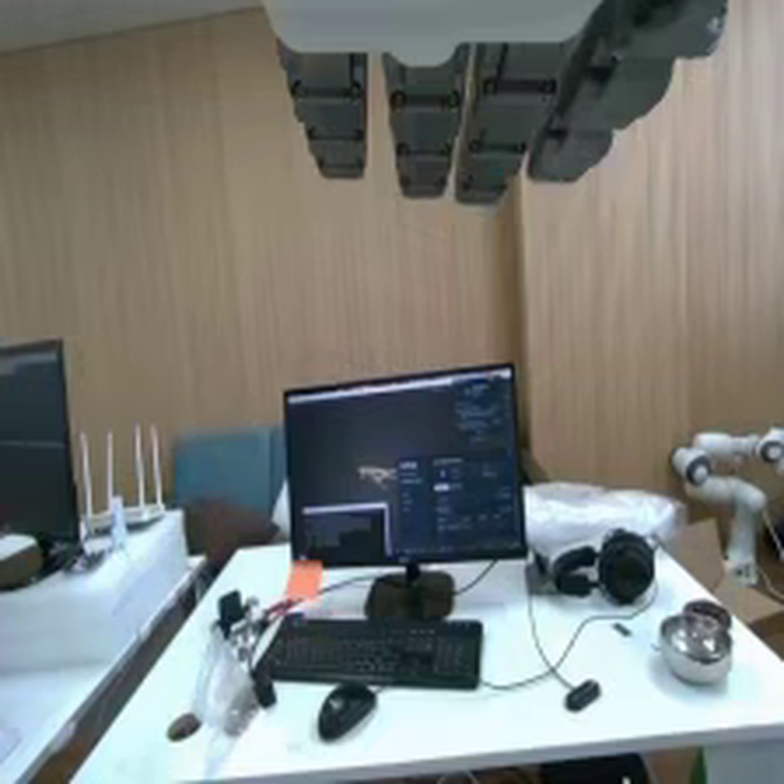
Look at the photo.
Check whether the width of the shiny metal bowl is under 5.1cm.
A) No B) Yes
A
